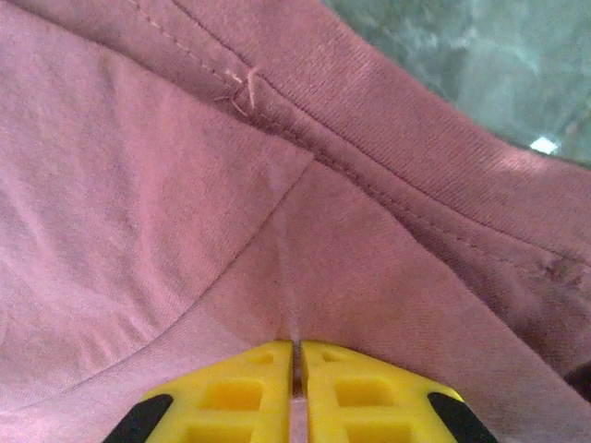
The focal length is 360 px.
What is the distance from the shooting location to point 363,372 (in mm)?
72

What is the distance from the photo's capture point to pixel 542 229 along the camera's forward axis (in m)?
0.069

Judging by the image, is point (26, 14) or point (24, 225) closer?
point (26, 14)

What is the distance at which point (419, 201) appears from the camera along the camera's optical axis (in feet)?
0.231

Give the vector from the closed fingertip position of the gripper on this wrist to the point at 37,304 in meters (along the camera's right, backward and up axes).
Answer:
(-0.075, -0.009, 0.011)

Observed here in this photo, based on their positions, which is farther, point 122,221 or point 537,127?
point 122,221

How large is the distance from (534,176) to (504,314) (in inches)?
1.18

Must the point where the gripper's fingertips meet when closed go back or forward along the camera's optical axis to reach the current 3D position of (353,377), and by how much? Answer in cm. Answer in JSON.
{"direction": "back", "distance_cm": 2.3}

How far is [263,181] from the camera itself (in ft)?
0.242

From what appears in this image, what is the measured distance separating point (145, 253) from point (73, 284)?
25 millimetres

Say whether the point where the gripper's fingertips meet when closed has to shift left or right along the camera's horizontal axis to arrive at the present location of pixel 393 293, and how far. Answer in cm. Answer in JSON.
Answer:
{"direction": "right", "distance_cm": 2.0}

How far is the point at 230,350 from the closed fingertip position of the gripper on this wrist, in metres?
0.018

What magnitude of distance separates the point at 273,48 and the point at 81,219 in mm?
61

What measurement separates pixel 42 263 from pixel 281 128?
73 mm

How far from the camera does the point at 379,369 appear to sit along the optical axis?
0.073 metres

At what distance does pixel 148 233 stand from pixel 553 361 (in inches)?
3.74

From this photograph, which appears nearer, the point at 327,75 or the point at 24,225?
the point at 327,75

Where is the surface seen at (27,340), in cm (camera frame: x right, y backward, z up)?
(-8.3, -10.9, -3.7)

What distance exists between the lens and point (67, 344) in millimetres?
108

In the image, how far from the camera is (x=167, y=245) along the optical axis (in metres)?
0.084

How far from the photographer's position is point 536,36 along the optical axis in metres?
0.057

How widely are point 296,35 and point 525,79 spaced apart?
0.039 meters

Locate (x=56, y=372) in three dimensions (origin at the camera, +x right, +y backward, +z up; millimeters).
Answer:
(-77, -113, -49)

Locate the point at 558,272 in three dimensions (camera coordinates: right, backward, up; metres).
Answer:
(0.051, -0.071, -0.011)

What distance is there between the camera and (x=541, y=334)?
0.076 m
